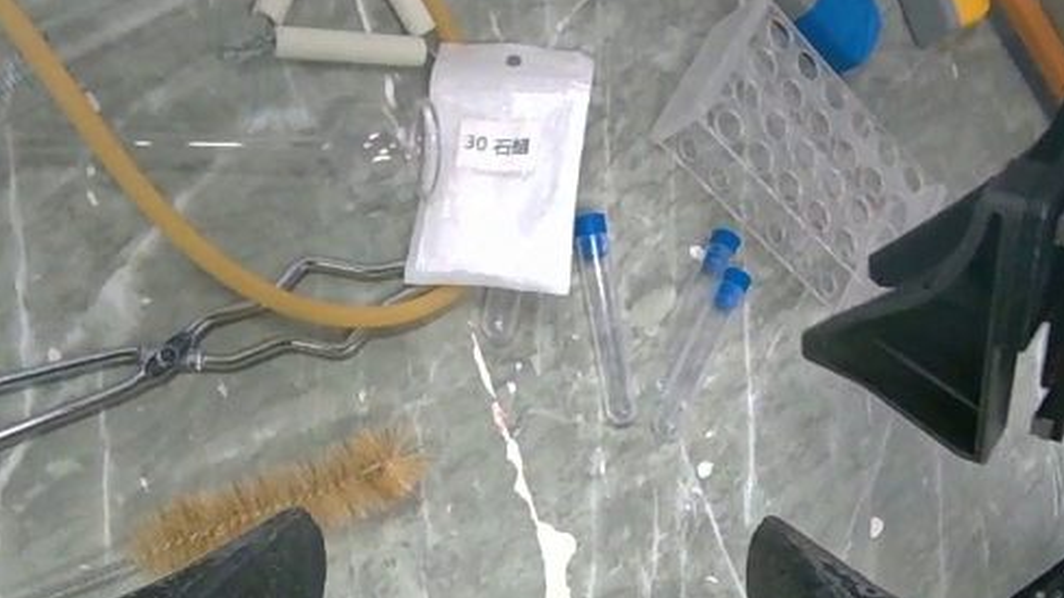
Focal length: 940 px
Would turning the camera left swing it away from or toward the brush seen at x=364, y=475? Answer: toward
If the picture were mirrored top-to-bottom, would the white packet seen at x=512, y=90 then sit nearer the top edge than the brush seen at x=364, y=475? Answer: no
